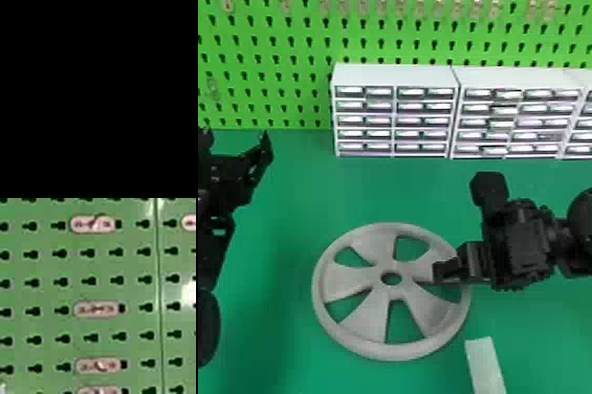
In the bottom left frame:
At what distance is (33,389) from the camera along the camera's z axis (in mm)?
589

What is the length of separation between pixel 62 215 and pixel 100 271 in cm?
10.4

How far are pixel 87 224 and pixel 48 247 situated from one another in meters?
0.07

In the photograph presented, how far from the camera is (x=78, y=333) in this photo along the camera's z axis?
59.8cm

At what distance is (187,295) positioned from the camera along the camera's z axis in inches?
24.03

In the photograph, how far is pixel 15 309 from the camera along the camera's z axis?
0.59 metres

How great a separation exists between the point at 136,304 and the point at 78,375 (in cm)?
14.0

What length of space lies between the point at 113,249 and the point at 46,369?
210 millimetres

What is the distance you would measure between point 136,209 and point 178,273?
0.387 ft

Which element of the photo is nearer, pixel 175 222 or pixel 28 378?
pixel 28 378

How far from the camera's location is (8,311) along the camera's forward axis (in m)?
0.61

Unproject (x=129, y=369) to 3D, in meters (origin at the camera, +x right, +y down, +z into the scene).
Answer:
(0.049, 0.114, 0.599)

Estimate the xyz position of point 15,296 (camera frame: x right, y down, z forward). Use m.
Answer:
(-0.124, 0.002, 0.597)

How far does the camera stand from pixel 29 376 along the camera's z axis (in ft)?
1.94

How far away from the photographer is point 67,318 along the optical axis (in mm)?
598

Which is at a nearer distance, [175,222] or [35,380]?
[35,380]

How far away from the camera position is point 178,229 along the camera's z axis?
615 millimetres

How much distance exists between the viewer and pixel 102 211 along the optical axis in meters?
0.61

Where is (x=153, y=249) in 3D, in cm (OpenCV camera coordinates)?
(8.6, -7.1, 61.1)

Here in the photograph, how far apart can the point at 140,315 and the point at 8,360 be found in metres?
0.21
